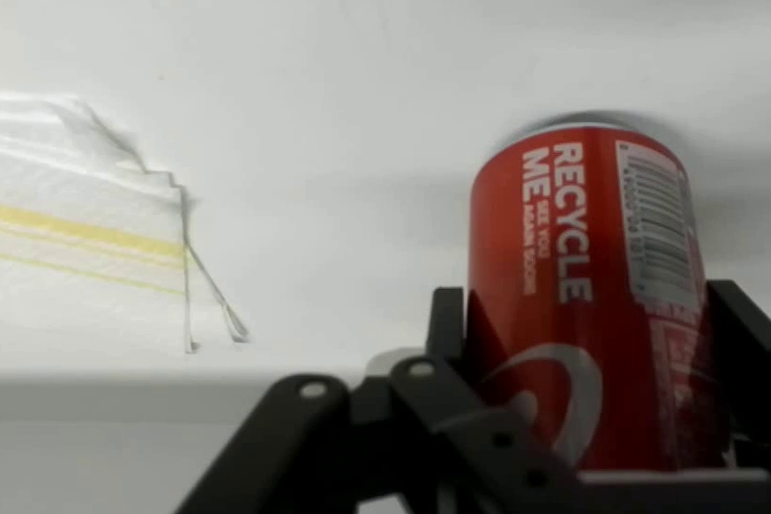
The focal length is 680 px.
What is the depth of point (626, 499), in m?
0.092
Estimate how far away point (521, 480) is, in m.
0.085
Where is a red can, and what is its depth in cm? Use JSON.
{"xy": [586, 277], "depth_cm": 14.0}
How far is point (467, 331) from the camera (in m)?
0.155
